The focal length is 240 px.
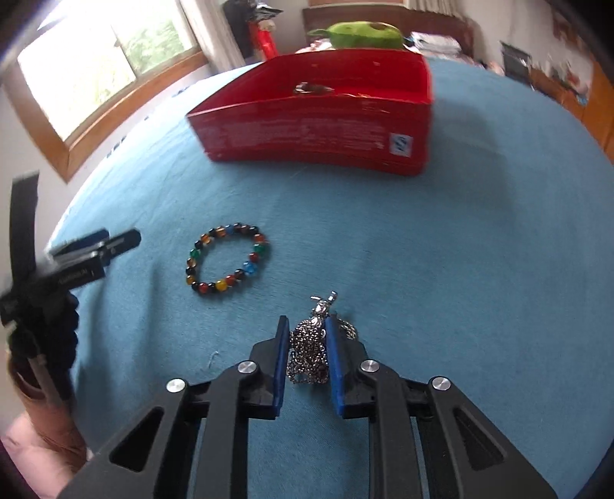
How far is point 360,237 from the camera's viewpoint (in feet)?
0.518

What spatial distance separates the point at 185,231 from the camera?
198 mm

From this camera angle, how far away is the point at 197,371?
13.4 centimetres

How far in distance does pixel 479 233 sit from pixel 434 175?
2.56 inches

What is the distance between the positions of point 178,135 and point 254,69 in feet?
0.589

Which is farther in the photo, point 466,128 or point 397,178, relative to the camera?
point 466,128

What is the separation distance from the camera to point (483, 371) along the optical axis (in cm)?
9.8

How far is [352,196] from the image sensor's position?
0.177 meters

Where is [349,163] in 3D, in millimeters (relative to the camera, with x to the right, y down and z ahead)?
(37, -86, 192)

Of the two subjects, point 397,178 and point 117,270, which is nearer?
point 397,178

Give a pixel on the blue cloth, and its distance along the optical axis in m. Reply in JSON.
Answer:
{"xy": [460, 288], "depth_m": 0.125}

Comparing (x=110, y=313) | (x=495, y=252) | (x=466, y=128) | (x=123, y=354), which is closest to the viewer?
(x=495, y=252)

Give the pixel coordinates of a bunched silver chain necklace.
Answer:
(311, 349)

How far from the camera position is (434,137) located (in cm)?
19.8

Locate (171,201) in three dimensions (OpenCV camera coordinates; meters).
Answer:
(-0.152, -0.068, 0.228)

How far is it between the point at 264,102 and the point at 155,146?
1.076 ft

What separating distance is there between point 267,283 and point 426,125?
6.42 inches

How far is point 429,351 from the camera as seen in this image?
11.3 cm

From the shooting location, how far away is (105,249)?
0.142 metres
